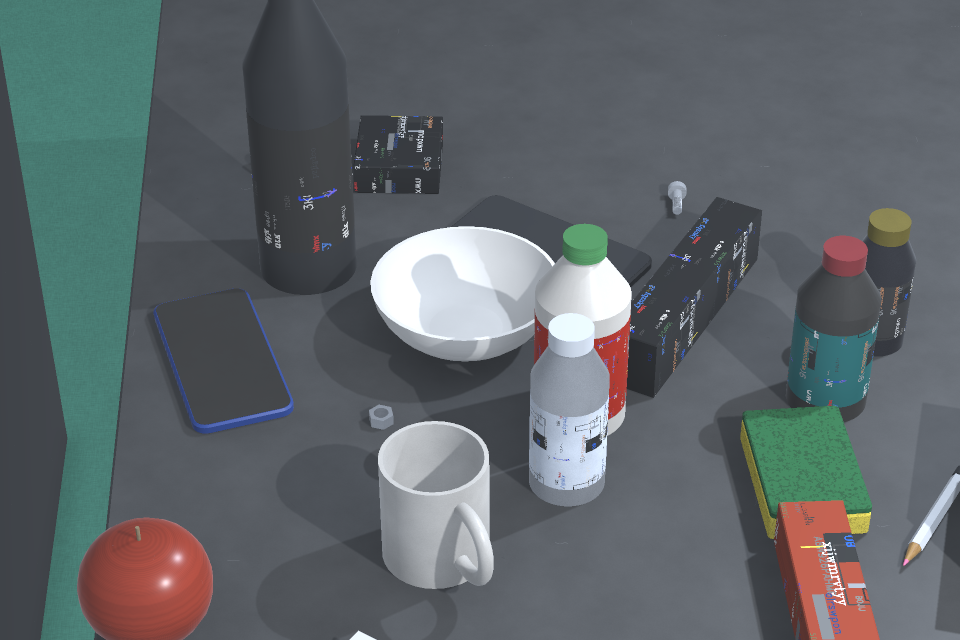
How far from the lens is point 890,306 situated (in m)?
1.478

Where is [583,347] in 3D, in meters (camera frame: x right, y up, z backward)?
(0.067, -0.018, -1.313)

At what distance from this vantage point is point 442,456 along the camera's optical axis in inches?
52.75

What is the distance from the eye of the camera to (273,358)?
1.495m

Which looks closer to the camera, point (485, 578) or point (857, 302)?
point (485, 578)

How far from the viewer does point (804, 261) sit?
1.601m

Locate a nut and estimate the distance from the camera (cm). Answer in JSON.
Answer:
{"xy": [382, 413], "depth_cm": 145.3}

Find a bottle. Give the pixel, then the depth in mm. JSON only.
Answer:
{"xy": [568, 415], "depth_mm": 1331}

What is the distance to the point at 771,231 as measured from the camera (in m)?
1.633

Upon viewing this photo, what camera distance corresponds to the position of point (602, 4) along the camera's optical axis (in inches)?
75.80

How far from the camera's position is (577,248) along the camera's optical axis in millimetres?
1354

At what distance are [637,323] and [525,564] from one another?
21.7 cm

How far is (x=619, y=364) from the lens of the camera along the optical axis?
1.406 metres

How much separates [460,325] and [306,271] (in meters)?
0.127

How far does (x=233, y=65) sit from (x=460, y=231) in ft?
1.268

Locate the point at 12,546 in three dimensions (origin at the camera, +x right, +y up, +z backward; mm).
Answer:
(-519, -252, -2253)

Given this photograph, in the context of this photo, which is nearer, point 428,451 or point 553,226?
point 428,451

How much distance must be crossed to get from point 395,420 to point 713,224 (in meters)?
0.299

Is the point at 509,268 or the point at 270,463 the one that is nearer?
the point at 270,463
